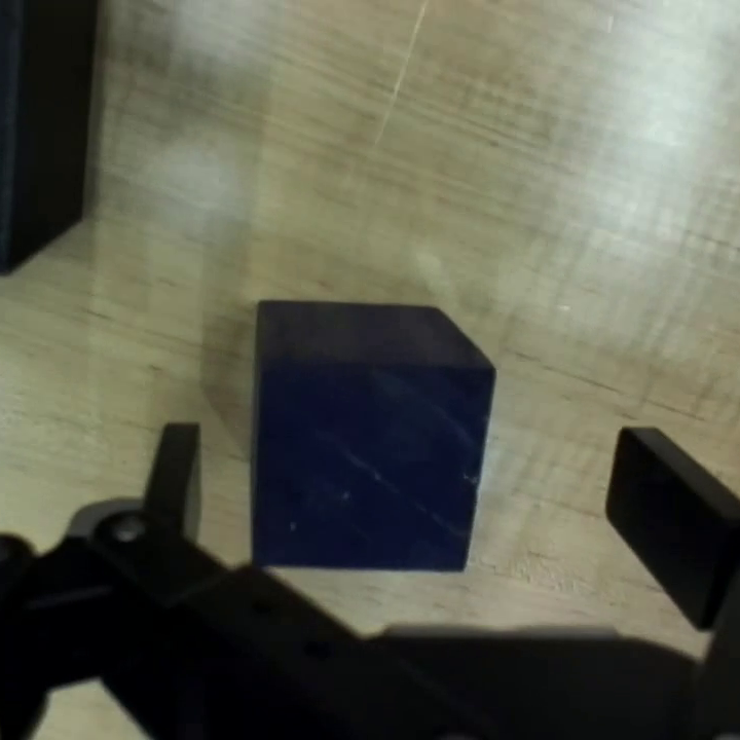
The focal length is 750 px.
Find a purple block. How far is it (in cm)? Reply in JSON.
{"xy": [371, 469], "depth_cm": 16.2}
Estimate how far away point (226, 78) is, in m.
0.185
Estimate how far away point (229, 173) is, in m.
0.192
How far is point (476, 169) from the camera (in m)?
0.194
